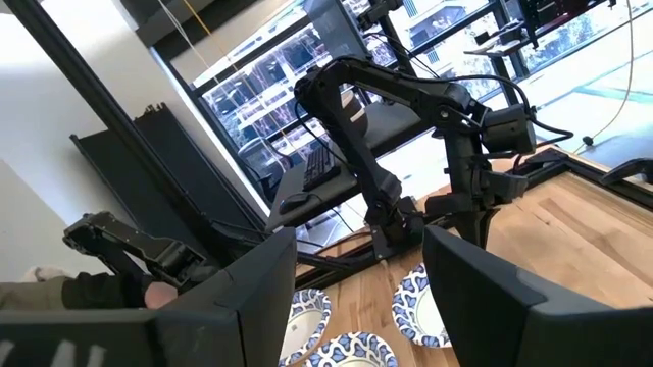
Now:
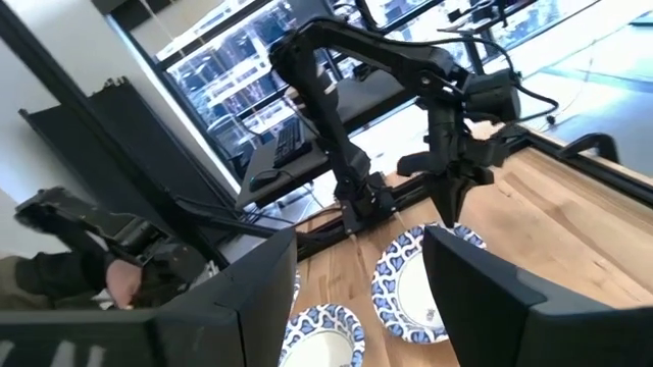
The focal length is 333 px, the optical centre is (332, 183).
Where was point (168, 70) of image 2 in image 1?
[203, 96]
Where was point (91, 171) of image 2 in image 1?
[129, 192]
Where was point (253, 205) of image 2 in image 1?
[282, 228]
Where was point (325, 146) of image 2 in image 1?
[354, 170]
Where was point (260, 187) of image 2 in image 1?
[290, 210]
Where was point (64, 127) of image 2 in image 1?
[108, 151]
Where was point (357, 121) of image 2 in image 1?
[385, 146]
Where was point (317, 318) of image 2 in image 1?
[349, 346]
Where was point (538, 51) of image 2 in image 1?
[570, 71]
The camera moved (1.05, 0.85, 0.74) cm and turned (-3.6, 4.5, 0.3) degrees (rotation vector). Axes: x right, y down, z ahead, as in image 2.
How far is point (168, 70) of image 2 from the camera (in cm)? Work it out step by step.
Same point in image 1: (203, 96)
Lens distortion: small
Without the rotation = (203, 96) rotated by (3.6, -4.5, -0.3) degrees = (169, 71)
Disparity in x = 169 - 168 = 1 px, too small to triangulate
Depth ~ 320.7 cm
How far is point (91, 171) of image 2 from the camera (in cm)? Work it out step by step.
Same point in image 1: (129, 192)
Lens distortion: small
Without the rotation = (129, 192) rotated by (3.6, -4.5, -0.3) degrees = (91, 172)
Disparity in y = 172 - 171 = 1 px, too small to triangulate
Depth ~ 264.1 cm
